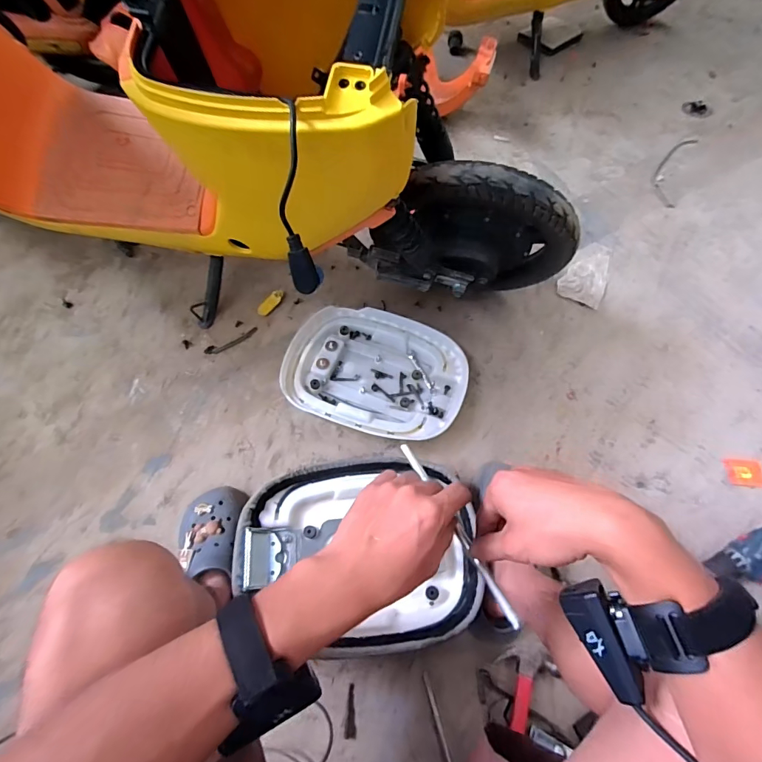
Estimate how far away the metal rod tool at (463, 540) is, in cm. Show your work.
Edges: (403, 443), (519, 630)
Actual span across the view: about 20.2 cm
Apparent span = sqrt((519 - 403)^2 + (630 - 443)^2) = 220 px
Focal length: about 420 px
Distance from the camera = focal length * actual span / apparent span = 420 * 20.2 / 220 = 38.6 cm
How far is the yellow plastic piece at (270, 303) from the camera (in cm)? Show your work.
Edges: (259, 315), (283, 291)
Actual span across the view: about 7.9 cm
Apparent span = sqrt((283 - 259)^2 + (315 - 291)^2) = 34 px
Distance from the camera = focal length * actual span / apparent span = 420 * 7.9 / 34 = 97.6 cm
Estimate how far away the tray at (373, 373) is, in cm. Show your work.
Edges: (289, 344), (464, 400)
Actual span across the view: about 37.6 cm
Apparent span = sqrt((464 - 289)^2 + (400 - 344)^2) = 184 px
Distance from the camera = focal length * actual span / apparent span = 420 * 37.6 / 184 = 85.8 cm
